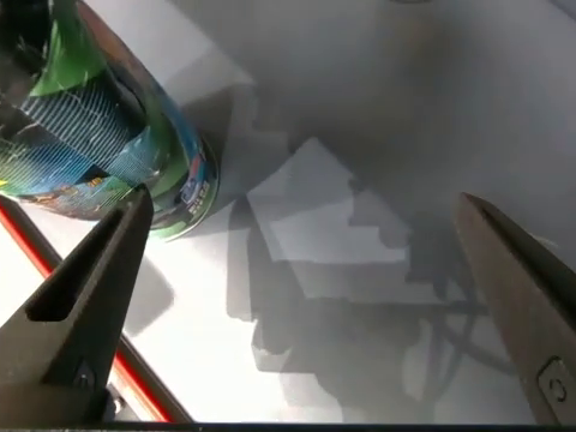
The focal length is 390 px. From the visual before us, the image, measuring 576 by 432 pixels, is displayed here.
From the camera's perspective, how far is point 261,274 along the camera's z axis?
20.8 centimetres

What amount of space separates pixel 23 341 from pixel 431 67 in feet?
0.784

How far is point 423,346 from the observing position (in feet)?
0.655

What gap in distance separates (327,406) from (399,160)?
0.136 meters

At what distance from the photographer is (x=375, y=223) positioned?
214 mm

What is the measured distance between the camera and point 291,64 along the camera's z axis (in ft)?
0.774

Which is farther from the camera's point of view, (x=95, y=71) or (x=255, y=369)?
(x=255, y=369)

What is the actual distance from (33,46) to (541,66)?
260 mm

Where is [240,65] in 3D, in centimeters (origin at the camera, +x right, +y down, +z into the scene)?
(-2.9, -9.1, 23.5)

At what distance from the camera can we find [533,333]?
8.6 centimetres

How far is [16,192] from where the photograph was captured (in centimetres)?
10.1

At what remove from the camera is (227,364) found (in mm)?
199

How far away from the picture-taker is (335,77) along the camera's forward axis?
0.234 m

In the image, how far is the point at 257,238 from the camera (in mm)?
213

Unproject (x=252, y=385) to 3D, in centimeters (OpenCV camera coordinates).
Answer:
(-1.8, 8.5, 19.6)

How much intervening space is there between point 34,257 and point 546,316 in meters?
0.231

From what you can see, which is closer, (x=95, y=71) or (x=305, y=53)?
(x=95, y=71)

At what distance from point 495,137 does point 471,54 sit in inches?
2.11

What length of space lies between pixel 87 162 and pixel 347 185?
145mm

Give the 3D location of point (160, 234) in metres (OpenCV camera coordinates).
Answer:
(-0.064, 0.009, 0.195)
